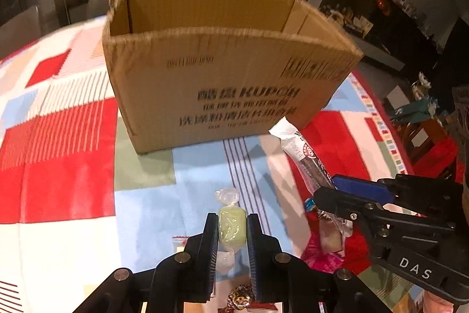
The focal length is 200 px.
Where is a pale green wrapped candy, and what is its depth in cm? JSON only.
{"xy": [232, 227], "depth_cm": 10.9}
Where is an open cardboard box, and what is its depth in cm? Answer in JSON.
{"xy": [227, 83], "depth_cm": 15.4}
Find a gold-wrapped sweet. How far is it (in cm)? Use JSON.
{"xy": [241, 296], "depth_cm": 16.5}
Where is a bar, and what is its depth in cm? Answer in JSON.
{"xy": [303, 155], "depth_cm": 14.8}
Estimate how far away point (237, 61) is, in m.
0.133
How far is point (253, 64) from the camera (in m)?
0.140
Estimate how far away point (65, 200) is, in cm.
17.6
